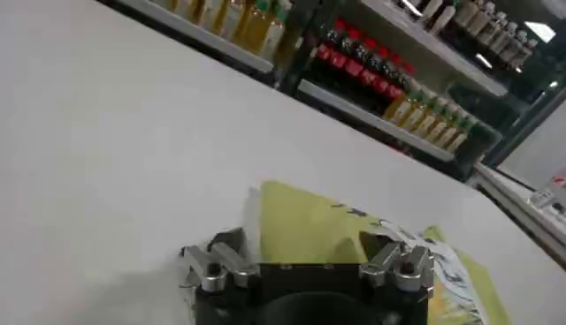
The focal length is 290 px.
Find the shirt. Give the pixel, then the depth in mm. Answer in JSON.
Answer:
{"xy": [301, 207], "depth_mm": 299}

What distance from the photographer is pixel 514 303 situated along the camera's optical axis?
1.243ft

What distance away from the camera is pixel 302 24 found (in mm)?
937

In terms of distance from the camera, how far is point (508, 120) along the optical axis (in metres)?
1.254

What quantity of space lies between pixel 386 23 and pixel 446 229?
45.21 inches

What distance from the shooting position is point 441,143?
137.3 centimetres

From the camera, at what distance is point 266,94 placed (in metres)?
0.536

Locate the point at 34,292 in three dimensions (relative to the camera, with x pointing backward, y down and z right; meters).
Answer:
(-0.133, 0.058, -0.114)

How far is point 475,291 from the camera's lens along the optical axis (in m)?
0.334

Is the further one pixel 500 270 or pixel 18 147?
pixel 500 270

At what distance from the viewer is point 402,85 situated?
1190 millimetres

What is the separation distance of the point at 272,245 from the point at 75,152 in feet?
0.529

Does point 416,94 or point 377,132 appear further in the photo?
point 377,132

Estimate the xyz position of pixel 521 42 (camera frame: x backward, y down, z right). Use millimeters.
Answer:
(-1182, -504, 969)

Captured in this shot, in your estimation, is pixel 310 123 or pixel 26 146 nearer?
pixel 26 146

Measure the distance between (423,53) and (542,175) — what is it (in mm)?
1920

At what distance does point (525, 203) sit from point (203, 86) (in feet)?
4.007

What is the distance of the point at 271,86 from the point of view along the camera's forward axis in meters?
1.022
